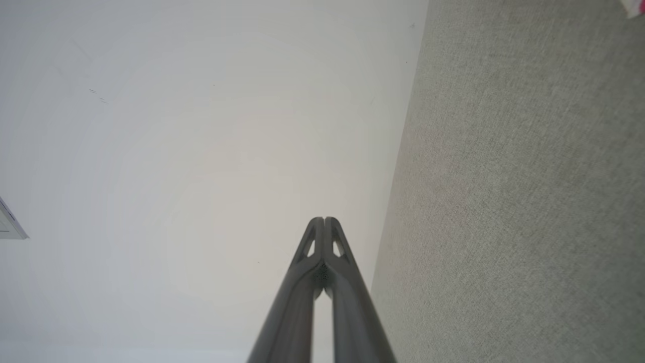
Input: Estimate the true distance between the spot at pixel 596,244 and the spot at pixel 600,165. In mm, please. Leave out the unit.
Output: 37
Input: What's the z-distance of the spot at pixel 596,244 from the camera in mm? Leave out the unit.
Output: 110
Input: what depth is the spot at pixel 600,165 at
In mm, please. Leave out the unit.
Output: 108
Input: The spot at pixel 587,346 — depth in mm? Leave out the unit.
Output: 112
